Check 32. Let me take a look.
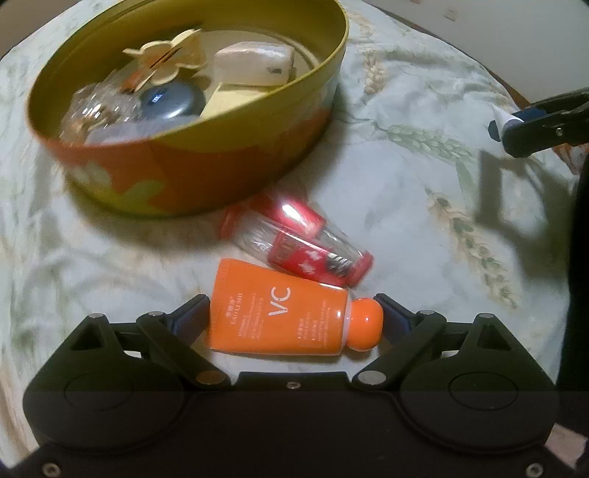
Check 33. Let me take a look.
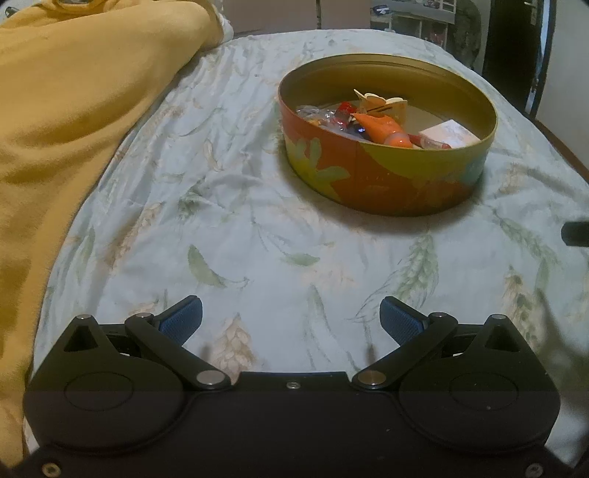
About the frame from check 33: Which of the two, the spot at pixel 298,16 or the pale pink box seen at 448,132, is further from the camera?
the spot at pixel 298,16

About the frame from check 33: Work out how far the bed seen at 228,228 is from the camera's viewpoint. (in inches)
9.9 inches

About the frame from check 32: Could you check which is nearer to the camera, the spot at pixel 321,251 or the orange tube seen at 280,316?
the orange tube seen at 280,316

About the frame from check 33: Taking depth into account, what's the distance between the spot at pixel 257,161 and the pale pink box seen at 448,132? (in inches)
9.3 inches

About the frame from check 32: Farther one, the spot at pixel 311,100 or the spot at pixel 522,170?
the spot at pixel 522,170

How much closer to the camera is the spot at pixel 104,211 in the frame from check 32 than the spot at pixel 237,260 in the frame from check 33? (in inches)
2.5 inches

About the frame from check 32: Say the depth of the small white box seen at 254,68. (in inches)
6.8 inches

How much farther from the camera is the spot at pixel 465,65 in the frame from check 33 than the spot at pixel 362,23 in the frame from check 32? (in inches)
70.7 inches

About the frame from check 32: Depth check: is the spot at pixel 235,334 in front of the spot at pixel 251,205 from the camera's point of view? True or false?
true

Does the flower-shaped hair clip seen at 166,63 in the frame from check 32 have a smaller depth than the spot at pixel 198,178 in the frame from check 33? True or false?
true

